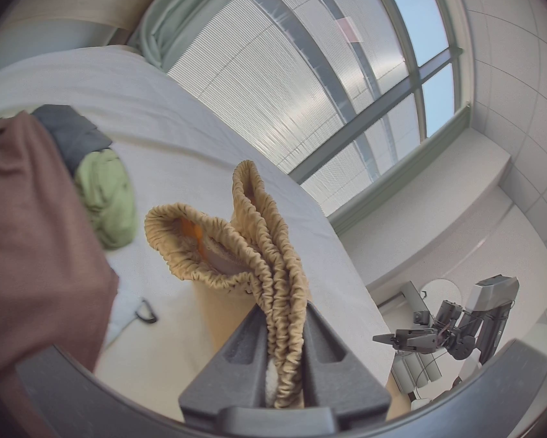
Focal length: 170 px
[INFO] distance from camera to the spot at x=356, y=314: 23.3 inches.
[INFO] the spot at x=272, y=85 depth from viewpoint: 36.4 inches.
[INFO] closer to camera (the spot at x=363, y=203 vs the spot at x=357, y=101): The spot at x=357, y=101.
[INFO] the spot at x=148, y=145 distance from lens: 11.6 inches.
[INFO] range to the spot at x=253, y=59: 30.2 inches.
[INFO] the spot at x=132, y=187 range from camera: 8.8 inches.
